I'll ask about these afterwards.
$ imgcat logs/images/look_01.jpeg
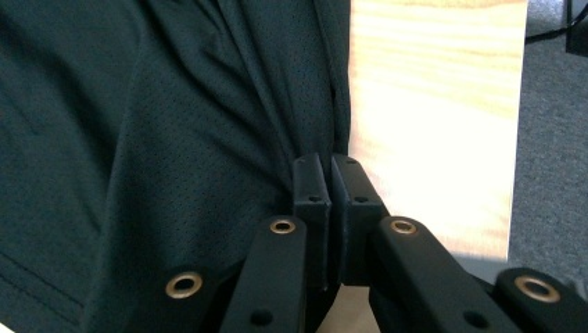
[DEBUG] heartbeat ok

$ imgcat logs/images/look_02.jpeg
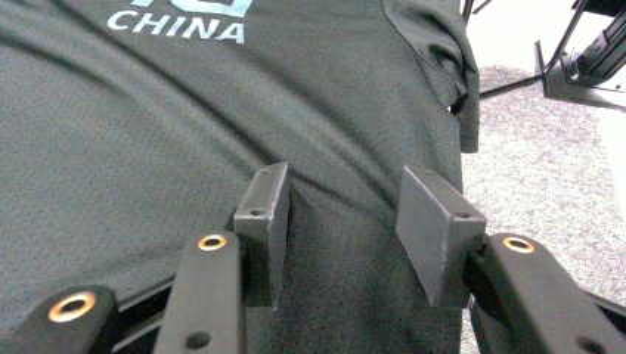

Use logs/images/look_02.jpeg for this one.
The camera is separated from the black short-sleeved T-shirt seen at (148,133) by 15.8 centimeters.
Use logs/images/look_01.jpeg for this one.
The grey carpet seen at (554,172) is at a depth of 80.5 centimeters.
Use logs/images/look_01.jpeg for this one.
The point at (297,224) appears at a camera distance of 7.3 centimeters.
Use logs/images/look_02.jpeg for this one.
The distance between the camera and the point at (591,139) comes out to 92.7 centimeters.
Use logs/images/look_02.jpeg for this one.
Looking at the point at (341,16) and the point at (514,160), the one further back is the point at (514,160).
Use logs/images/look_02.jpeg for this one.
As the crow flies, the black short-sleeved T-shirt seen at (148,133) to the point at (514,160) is 97.7 centimeters.
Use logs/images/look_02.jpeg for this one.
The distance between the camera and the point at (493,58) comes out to 111.3 centimeters.
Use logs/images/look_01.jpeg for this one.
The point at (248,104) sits 13.1 centimeters from the camera.
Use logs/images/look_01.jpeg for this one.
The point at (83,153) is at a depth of 12.4 centimeters.
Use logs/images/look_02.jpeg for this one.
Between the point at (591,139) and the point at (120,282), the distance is 121.1 centimeters.
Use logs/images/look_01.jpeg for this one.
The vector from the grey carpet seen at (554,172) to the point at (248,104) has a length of 98.7 centimeters.
